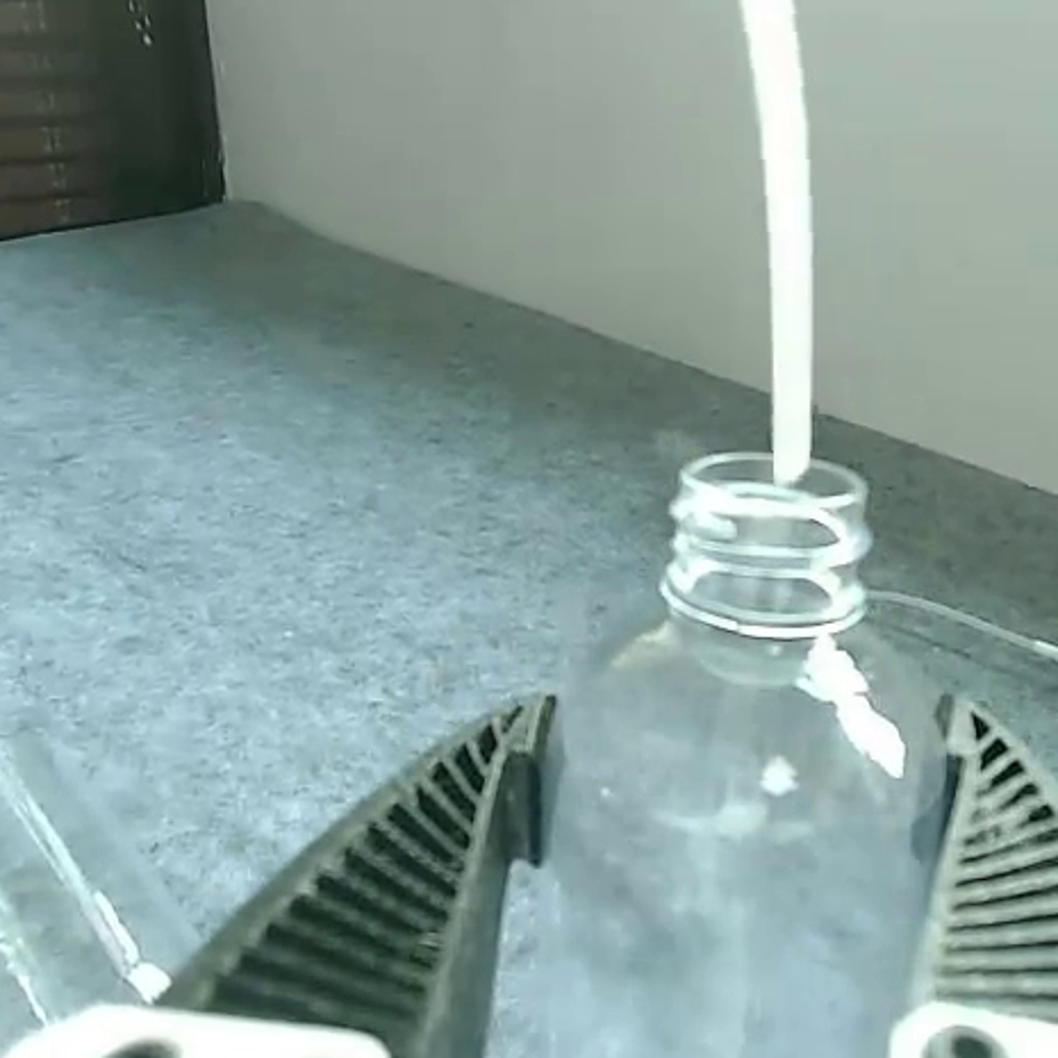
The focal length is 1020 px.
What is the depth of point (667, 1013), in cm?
10.9
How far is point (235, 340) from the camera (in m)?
0.523
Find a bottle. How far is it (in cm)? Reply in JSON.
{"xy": [747, 756], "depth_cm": 10.3}
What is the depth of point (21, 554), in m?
0.352
